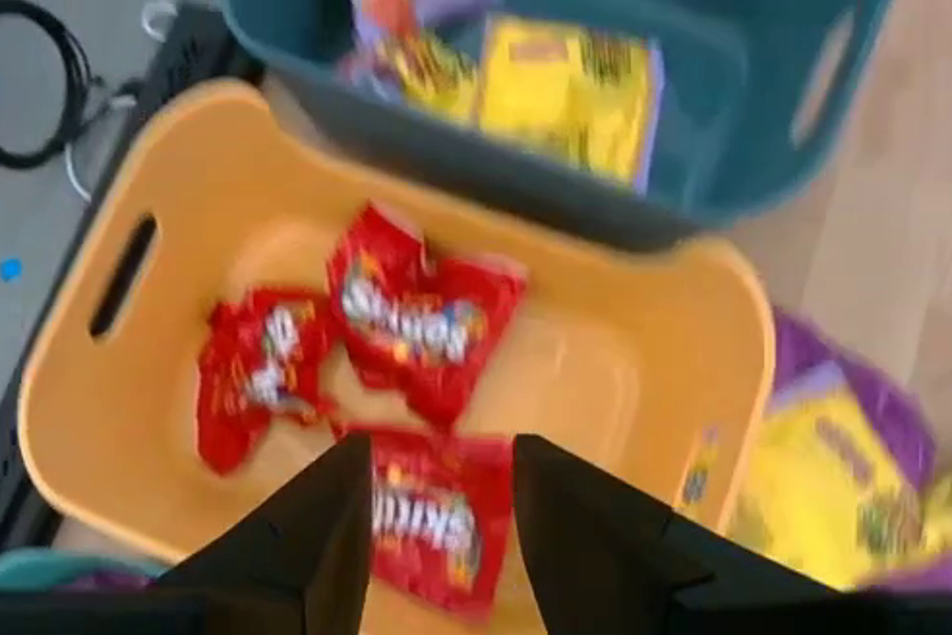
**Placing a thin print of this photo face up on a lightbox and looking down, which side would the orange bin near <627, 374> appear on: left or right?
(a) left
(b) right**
b

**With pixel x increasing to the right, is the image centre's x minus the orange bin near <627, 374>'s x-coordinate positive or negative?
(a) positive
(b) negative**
b

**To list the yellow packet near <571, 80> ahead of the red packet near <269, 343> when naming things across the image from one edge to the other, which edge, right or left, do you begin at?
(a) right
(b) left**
a

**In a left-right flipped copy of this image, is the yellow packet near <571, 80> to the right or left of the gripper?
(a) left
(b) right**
a

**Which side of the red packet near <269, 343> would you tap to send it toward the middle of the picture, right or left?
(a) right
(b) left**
b

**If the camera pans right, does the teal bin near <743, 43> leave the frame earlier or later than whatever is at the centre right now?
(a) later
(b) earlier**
a

